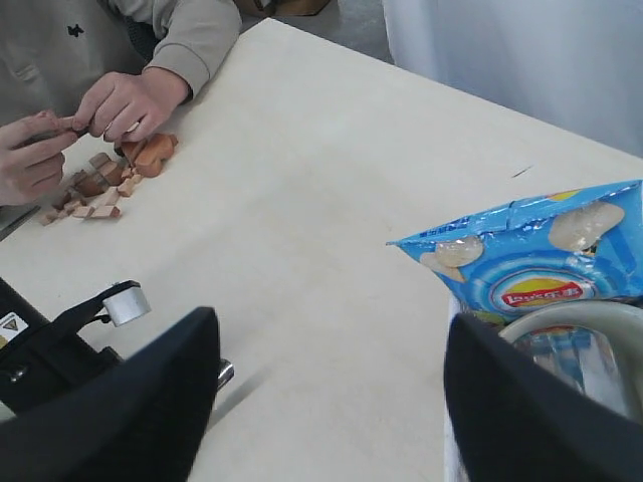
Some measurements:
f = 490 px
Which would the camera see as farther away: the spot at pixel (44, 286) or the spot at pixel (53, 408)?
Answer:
The spot at pixel (44, 286) is deeper.
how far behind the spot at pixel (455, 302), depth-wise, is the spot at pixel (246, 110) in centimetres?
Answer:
Estimated 37.8 centimetres.
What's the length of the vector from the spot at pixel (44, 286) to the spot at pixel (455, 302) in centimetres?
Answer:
I get 47.6 centimetres.
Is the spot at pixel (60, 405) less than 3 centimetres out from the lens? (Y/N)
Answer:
N.
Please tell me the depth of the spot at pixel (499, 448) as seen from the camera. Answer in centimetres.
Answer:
Estimated at 8.9 centimetres.
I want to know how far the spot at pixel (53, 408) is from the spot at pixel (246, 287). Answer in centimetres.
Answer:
Estimated: 41.1 centimetres.
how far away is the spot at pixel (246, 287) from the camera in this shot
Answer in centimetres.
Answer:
It's about 48.0 centimetres away.
